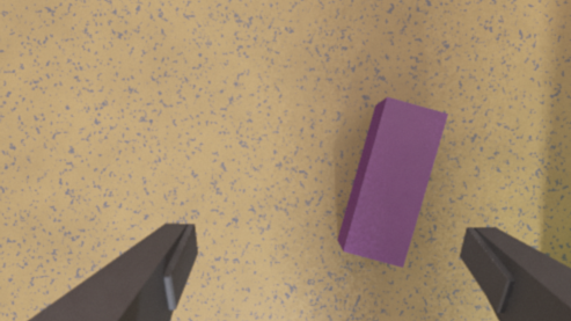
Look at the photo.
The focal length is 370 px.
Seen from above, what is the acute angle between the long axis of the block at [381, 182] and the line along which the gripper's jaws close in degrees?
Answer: about 75°
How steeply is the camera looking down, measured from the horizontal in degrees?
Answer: about 89°
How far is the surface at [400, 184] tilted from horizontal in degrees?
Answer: about 0°
